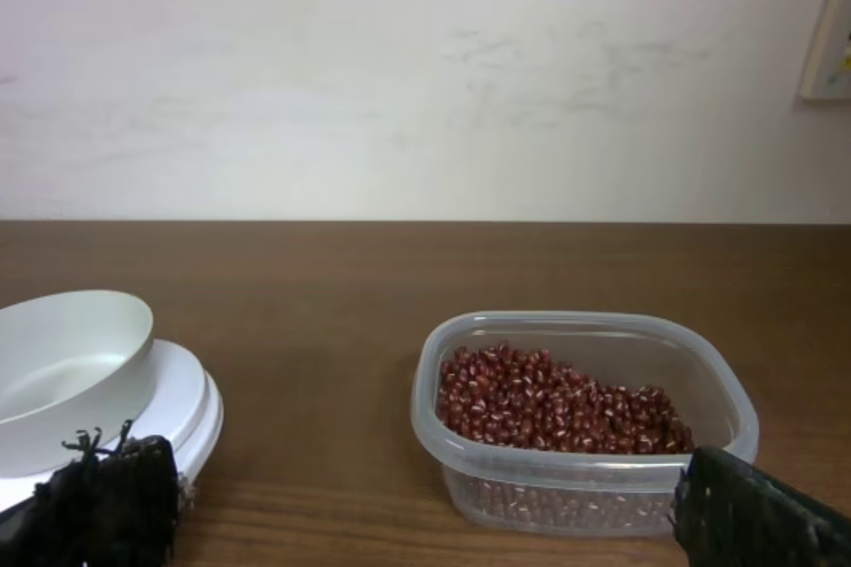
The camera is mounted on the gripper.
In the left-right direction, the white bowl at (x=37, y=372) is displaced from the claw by 0.25 m to the left.
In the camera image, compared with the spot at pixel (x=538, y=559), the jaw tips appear higher.
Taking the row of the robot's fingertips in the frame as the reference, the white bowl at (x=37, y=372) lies above it.
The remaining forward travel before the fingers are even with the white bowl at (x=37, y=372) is 0.20 m.
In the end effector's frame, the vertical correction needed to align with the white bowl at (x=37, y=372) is 0.12 m down.
